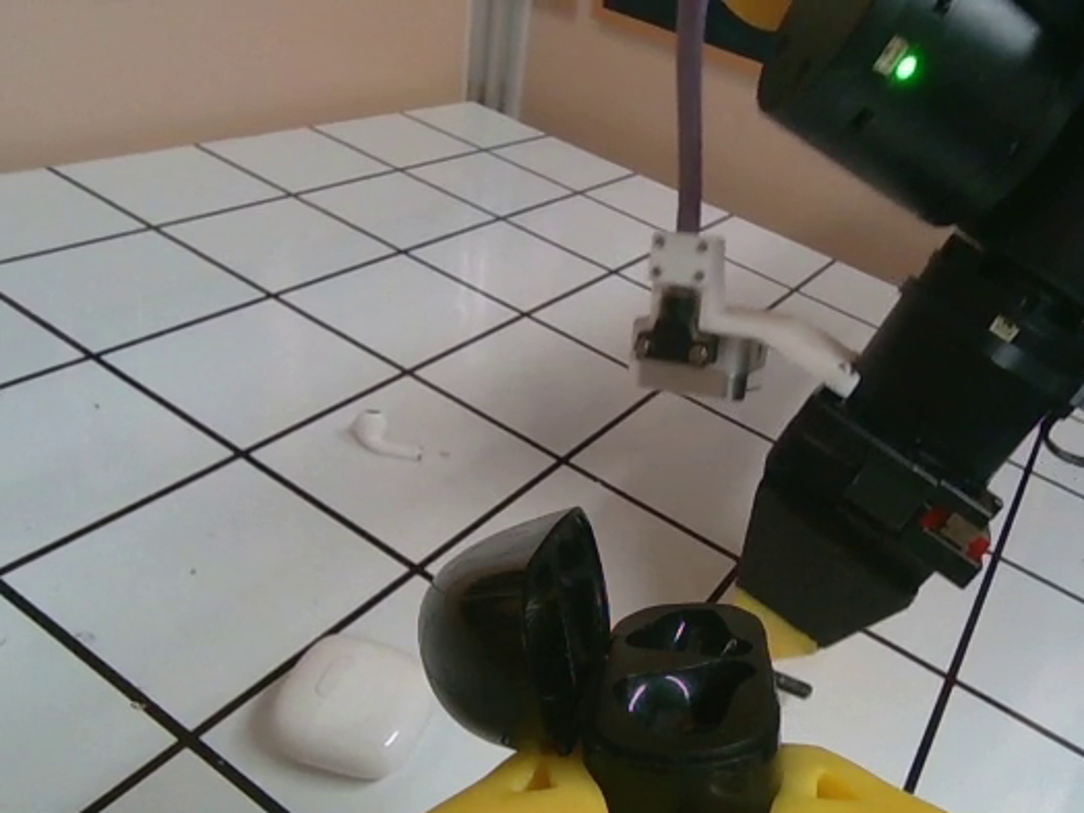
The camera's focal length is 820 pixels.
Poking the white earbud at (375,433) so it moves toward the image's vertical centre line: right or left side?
Left.

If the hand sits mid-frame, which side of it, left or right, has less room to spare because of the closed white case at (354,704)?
Left.

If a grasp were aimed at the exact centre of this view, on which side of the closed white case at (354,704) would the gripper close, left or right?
Right.

